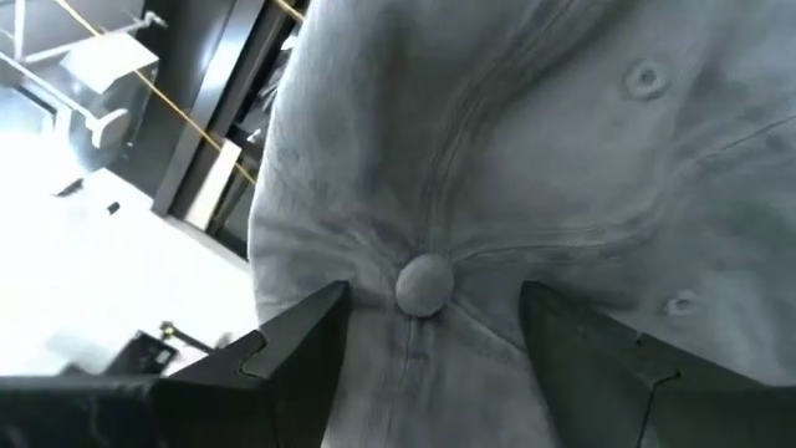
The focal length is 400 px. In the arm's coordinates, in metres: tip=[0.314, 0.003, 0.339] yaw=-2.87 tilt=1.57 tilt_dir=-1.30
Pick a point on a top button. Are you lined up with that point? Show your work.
Top button: at (424, 283)
Going straight down, the gripper lands at: (438, 298)
Gap right in the picture ~ 0.003 m
Gap up in the picture ~ -0.006 m, after correcting for the viewing angle (in raw pixels, the point is above the landing spot)
Picture right, in the arm's axes = (cos(yaw), sin(yaw)) = (cos(-2.87), sin(-2.87)) = (-0.963, -0.268)
Picture up, in the arm's axes = (-sin(yaw), cos(yaw)) = (0.268, -0.963)
Move = gap right * picture right + gap up * picture up = 0.003 * (-0.963, -0.268) + (-0.006) * (0.268, -0.963) = (-0.004, 0.005) m
Target = tip + move = (0.314, 0.003) + (-0.004, 0.005) = (0.310, 0.008) m
Distance to move = sqrt((-0.004)**2 + 0.005**2) = 0.006 m
Lined up (within 0.02 m)? 0.006 < 0.02, so yes
